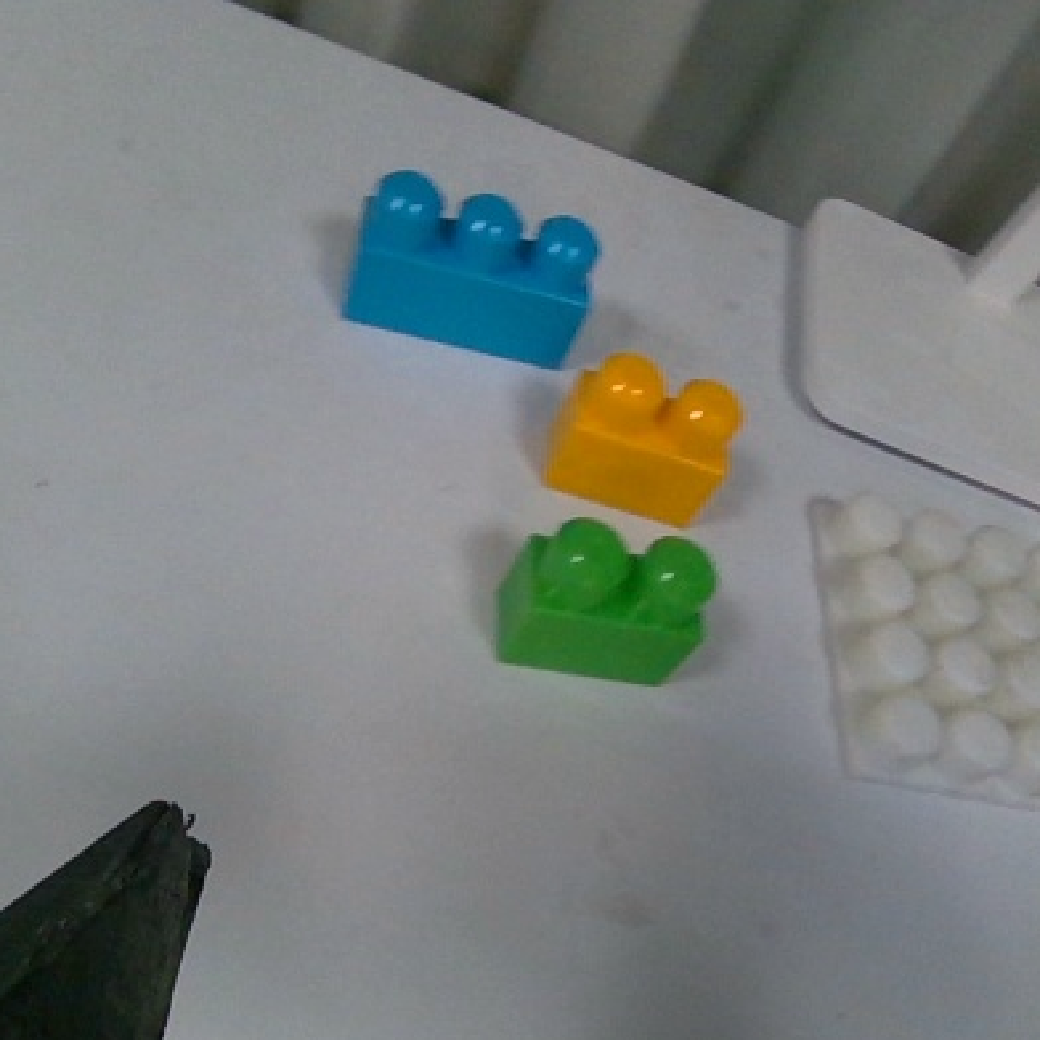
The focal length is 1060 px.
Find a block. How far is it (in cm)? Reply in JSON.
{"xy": [462, 282], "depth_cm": 41.6}
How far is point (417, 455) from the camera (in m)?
0.409
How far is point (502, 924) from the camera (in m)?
0.325
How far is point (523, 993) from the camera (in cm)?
31.6
